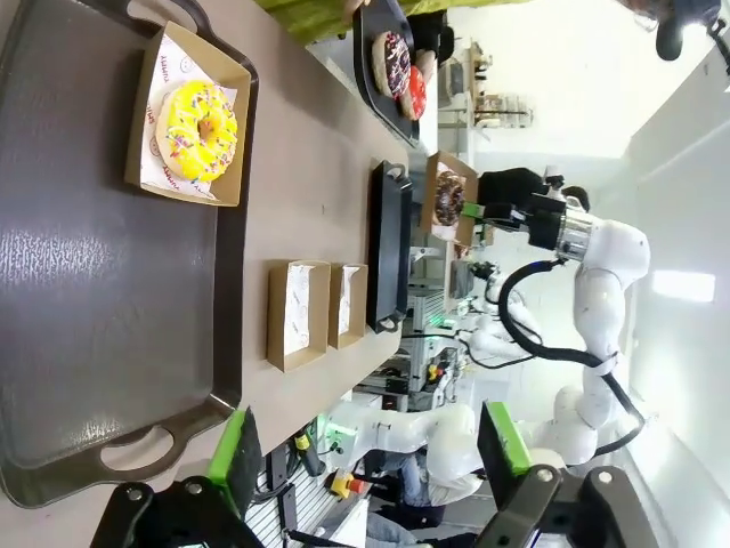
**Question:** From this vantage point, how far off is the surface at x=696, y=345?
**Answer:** About 2.302 meters from the camera.

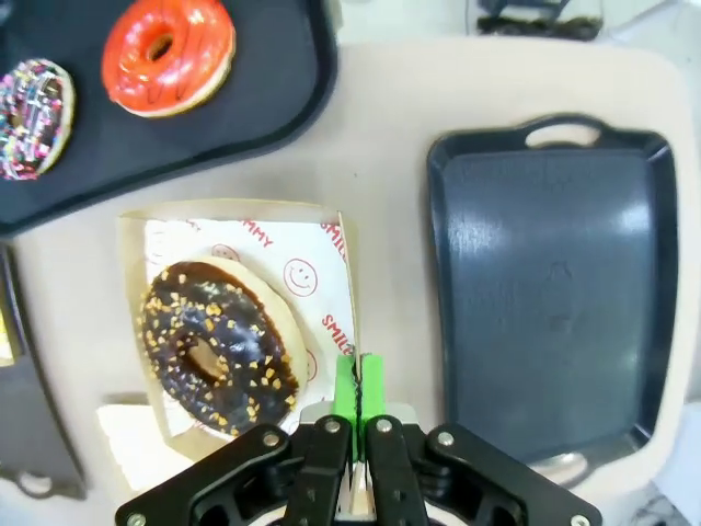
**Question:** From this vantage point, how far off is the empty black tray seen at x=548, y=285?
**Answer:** About 0.364 meters from the camera.

